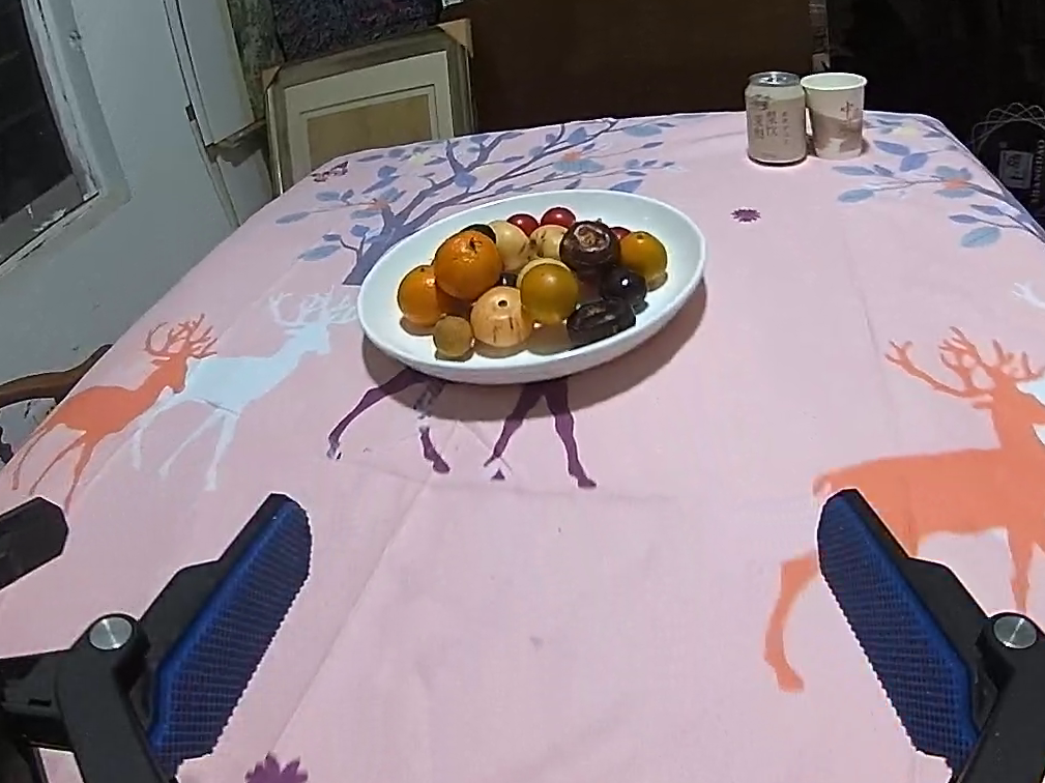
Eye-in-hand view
Q: Scanning the picture right to left like Arabic text, which would you reach first, the paper cup or the orange at [467, 265]?
(A) the paper cup
(B) the orange
A: (A)
Q: Suppose the paper cup is dragged straight away from the wrinkled dark fruit at [593, 321]. Which way does it move in the camera's view, left or right?
(A) left
(B) right
A: (B)
Q: Sweeping upward from the bottom border of the picture, would the paper cup be reached after the wrinkled dark fruit at [593, 321]?
(A) no
(B) yes
A: (B)
